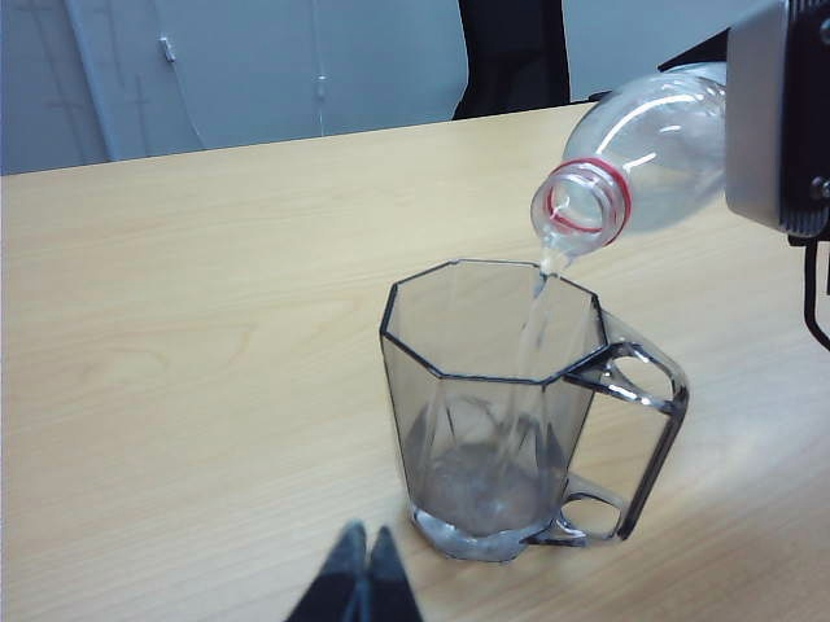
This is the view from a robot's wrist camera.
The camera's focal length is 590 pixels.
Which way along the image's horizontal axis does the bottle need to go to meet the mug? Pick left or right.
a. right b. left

b

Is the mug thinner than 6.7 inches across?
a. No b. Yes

b

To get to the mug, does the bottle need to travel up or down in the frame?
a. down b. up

a

